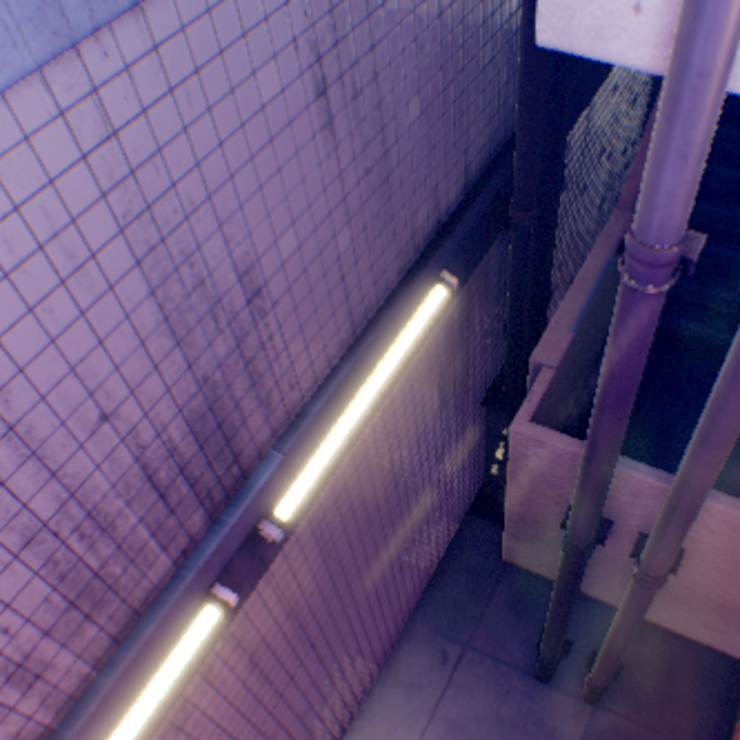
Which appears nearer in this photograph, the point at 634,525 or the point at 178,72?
the point at 178,72

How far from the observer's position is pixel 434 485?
22.5ft

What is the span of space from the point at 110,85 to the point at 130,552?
1.82 metres

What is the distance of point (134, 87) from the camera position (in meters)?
2.55

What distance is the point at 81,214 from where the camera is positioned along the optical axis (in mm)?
2513

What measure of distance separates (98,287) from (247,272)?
0.79m

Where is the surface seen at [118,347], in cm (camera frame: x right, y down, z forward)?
(-88, -5, 281)

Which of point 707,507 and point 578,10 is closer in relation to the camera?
point 578,10

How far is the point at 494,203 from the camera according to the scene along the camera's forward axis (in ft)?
18.8

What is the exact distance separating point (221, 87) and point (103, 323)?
0.96m

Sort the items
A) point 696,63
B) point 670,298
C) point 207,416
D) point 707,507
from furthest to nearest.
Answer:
point 670,298, point 707,507, point 207,416, point 696,63

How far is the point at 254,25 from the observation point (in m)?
2.93

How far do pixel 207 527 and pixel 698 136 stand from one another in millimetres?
2792

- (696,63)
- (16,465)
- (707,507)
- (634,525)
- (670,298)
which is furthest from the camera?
(670,298)

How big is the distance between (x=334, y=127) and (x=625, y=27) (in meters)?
1.41

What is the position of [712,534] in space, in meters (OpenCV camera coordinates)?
(2.34, 1.12, 4.44)

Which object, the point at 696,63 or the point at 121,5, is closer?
the point at 696,63

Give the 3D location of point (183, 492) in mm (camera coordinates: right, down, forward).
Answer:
(-823, 585, 3397)

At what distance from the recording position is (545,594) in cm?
758

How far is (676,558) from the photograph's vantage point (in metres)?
4.56

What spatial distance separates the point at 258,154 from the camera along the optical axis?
3.16m

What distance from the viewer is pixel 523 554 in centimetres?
606

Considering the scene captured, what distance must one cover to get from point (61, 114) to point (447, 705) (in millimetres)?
6443
